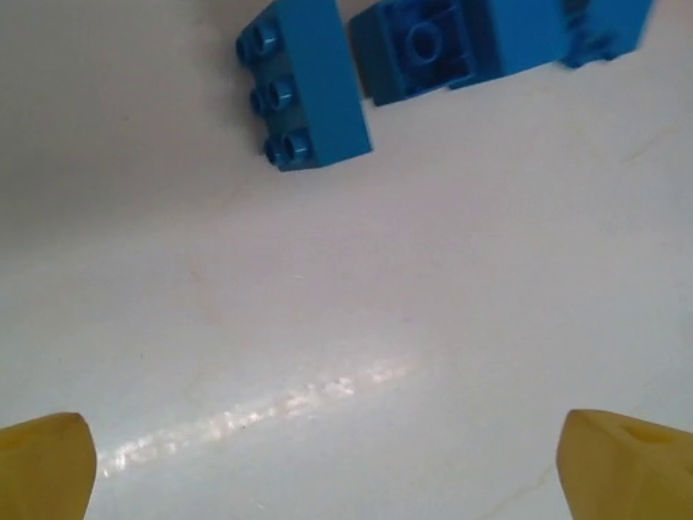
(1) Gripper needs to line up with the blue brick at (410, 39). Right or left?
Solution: Right
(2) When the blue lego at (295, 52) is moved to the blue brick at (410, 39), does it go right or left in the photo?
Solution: Right
